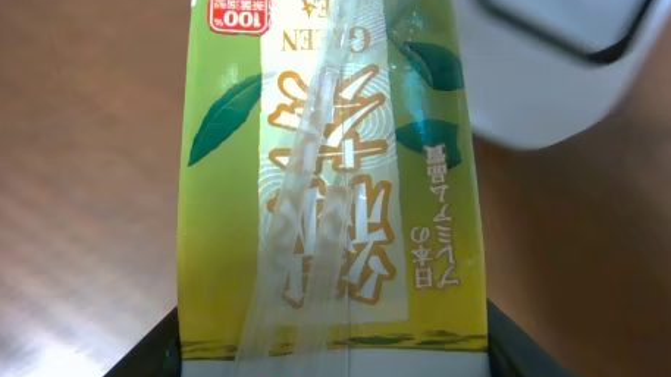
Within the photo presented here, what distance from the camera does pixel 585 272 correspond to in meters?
0.25

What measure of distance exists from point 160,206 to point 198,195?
0.527 feet

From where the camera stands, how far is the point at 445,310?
0.227ft

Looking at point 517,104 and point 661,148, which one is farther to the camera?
point 661,148

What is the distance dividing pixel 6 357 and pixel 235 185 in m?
0.20

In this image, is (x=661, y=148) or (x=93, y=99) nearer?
(x=93, y=99)

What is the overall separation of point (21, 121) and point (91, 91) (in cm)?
3.4

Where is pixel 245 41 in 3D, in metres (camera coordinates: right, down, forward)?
(-0.015, -0.025, 0.079)

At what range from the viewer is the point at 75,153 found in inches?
8.52

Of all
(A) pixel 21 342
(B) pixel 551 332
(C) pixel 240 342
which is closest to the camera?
(C) pixel 240 342

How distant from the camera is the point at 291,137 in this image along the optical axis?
0.07 metres

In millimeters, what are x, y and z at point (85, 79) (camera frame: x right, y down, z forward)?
(-118, -51, 219)

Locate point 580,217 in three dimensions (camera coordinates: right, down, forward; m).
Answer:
(0.128, 0.015, 0.253)

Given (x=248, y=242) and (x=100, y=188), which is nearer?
(x=248, y=242)

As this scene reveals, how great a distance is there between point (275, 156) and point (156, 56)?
0.588 ft

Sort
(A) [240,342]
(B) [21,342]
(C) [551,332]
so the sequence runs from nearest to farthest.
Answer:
(A) [240,342] → (B) [21,342] → (C) [551,332]

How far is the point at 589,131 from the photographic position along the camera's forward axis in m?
0.26

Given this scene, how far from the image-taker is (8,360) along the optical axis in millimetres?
207

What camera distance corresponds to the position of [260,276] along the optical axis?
0.07 metres

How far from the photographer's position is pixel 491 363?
69 mm

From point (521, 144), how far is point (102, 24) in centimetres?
21.8

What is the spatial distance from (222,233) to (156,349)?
0.02 metres

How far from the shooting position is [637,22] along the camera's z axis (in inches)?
7.75
